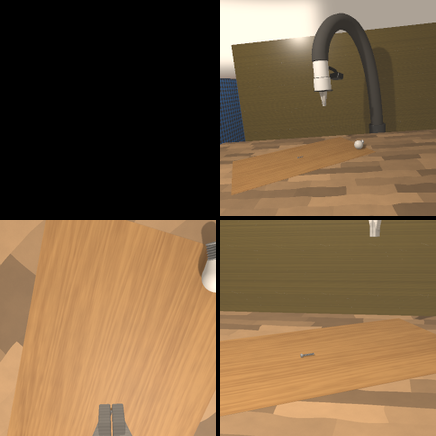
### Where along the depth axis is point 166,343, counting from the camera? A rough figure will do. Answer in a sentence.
I'd say 30 cm.

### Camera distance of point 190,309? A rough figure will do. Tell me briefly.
29 cm, roughly.

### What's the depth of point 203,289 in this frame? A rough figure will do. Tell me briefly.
Roughly 28 cm from the viewpoint.

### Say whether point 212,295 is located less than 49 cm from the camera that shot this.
Yep

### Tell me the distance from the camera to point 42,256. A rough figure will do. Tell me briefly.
Depth: 27 cm.

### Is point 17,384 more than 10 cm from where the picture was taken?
Yep

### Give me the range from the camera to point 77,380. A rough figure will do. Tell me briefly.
32 cm, roughly.

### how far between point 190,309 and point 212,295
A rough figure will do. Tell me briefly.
Around 3 cm.

